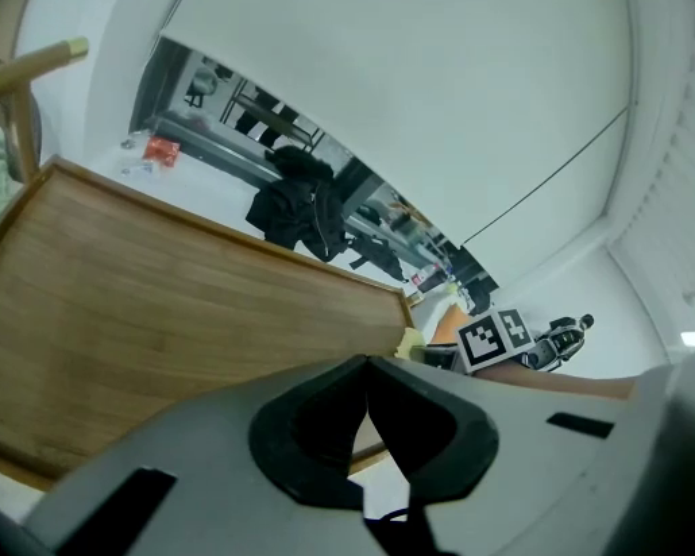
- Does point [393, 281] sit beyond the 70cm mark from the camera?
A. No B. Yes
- B. Yes
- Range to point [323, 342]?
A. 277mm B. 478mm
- A. 277mm
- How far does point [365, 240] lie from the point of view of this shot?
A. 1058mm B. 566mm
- A. 1058mm
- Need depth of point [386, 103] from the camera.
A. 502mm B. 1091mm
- A. 502mm
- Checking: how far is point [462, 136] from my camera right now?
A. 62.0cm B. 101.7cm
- A. 62.0cm
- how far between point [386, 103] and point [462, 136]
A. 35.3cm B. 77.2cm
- A. 35.3cm
